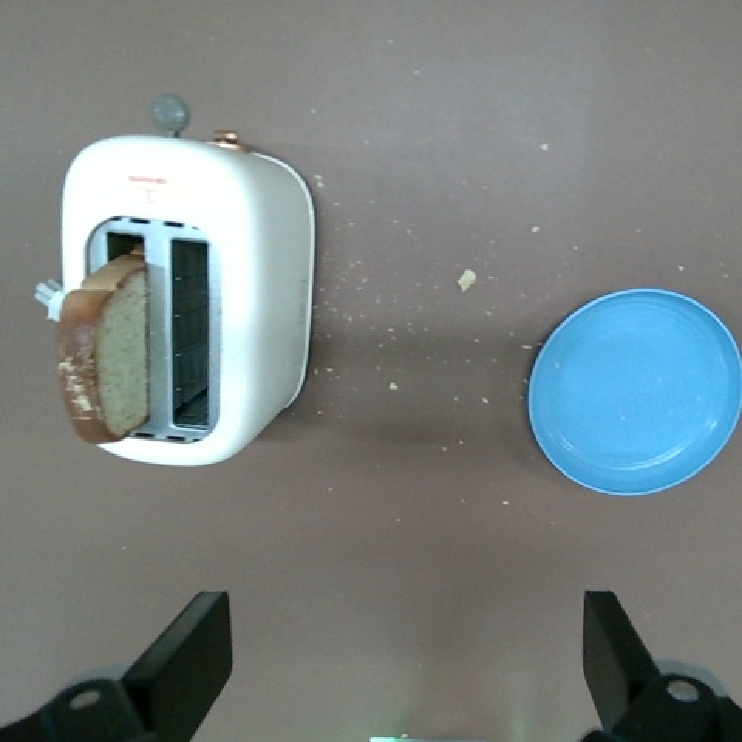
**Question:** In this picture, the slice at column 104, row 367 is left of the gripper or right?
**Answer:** Left

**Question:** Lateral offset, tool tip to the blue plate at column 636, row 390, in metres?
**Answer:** 0.188 m right

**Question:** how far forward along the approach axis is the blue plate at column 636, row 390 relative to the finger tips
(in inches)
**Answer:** 16.0 in

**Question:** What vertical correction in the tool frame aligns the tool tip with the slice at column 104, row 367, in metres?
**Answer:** 0.052 m up

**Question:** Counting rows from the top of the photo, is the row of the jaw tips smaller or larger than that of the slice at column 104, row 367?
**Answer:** Larger

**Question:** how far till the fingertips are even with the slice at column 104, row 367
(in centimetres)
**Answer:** 18.5 cm

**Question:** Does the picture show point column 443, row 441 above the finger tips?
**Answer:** Yes

